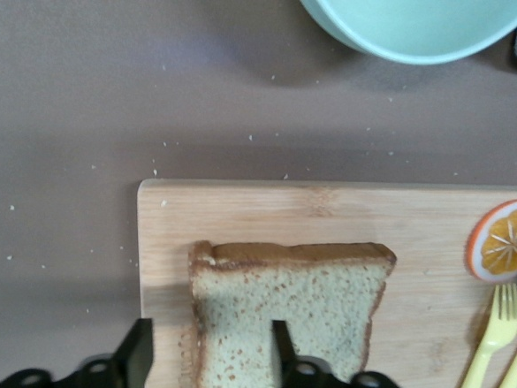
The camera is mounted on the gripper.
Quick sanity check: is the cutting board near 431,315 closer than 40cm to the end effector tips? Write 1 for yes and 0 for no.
1
